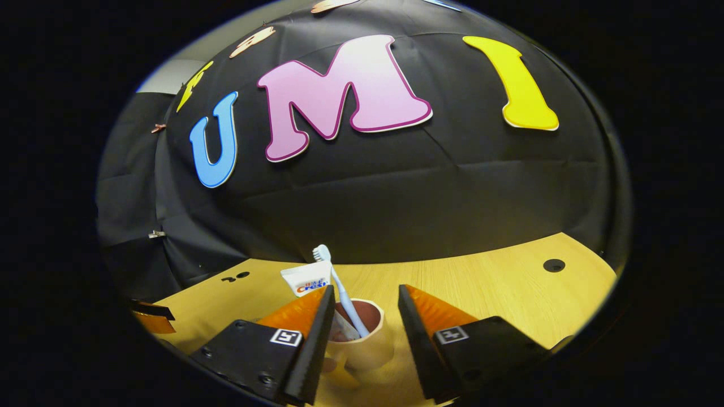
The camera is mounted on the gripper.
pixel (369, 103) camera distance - 28.0 centimetres
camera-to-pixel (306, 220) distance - 42.3 centimetres
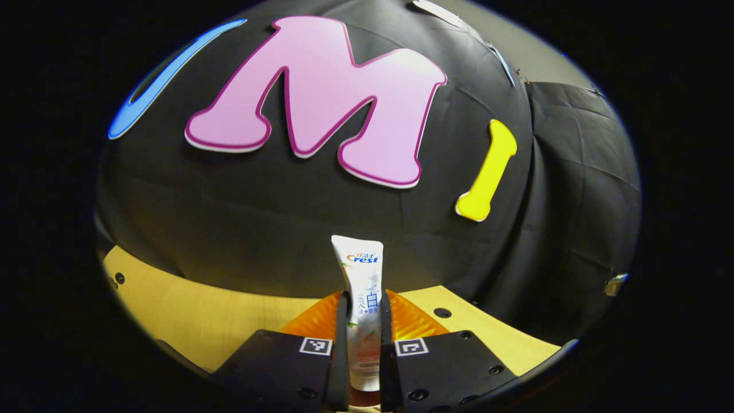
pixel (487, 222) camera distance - 45.6 centimetres
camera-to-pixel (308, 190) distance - 23.5 centimetres
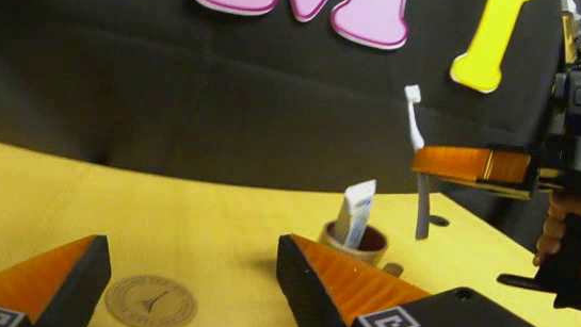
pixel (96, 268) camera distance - 12.4 centimetres
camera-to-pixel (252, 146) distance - 55.0 centimetres
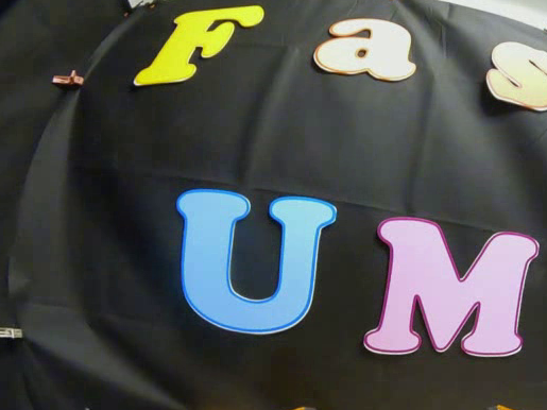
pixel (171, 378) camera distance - 71.3 centimetres
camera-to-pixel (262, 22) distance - 87.5 centimetres
